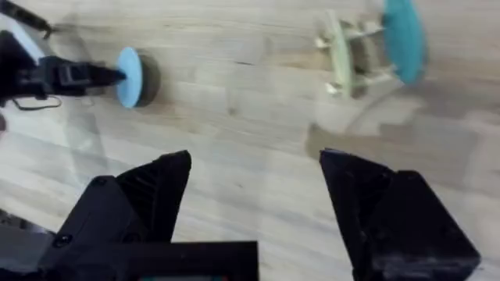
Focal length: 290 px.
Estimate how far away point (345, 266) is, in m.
0.446
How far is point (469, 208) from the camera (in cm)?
37.9
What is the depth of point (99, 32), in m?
0.600
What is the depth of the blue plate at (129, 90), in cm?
55.1
